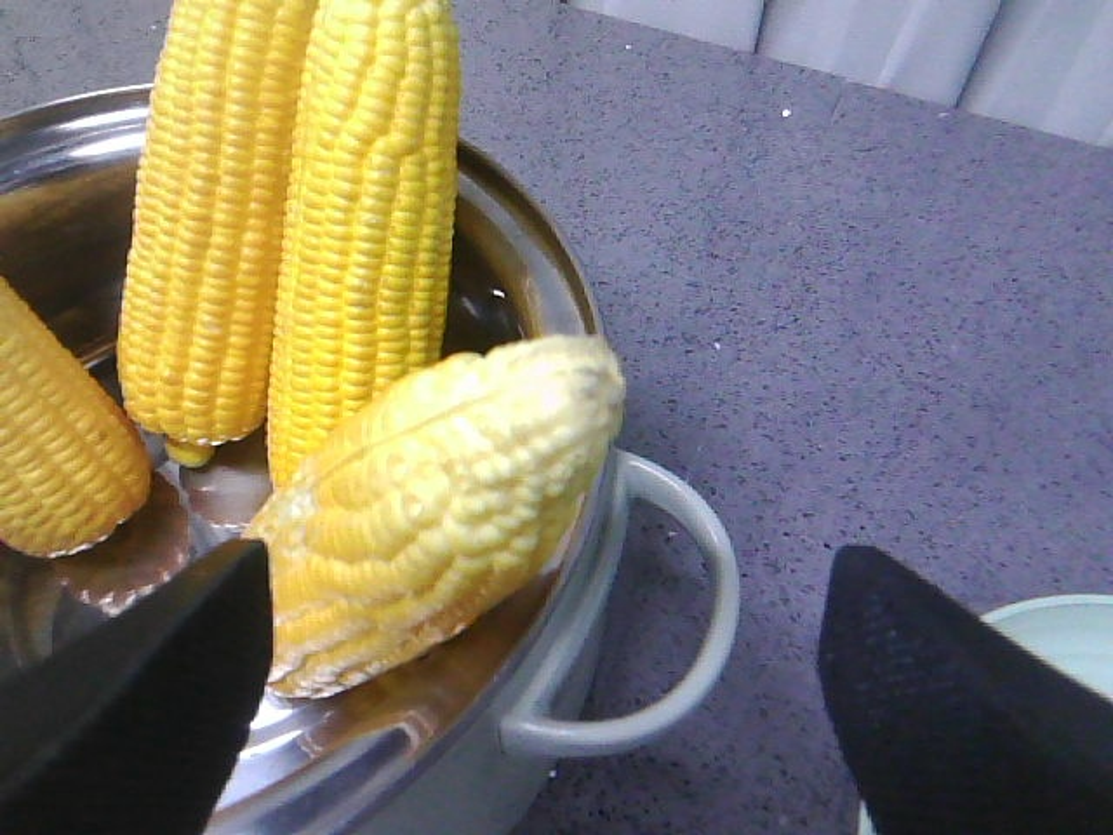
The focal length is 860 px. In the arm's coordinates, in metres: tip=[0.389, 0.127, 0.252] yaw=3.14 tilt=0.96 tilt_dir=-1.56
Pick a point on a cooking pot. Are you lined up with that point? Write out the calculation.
Cooking pot: pixel (446, 743)
Where the gripper would land, going straight down: (552, 738)
Gap right in the picture ≈ -0.021 m
Gap up in the picture ≈ -0.004 m
Picture right, in the arm's axes = (cos(yaw), sin(yaw)) = (cos(3.14), sin(3.14)) = (-1.000, 0.002)
Picture up, in the arm's axes = (-sin(yaw), cos(yaw)) = (-0.002, -1.000)
Move = gap right × picture right + gap up × picture up = -0.021 × (-1.000, 0.002) + (-0.004) × (-0.002, -1.000) = (0.021, 0.004) m
Target = tip + move = (0.389, 0.127) + (0.021, 0.004) = (0.410, 0.131) m
Distance to move = √(0.021² + 0.004²) = 0.021 m
Lined up (within 0.02 m)? 0.021 ≥ 0.02, so no
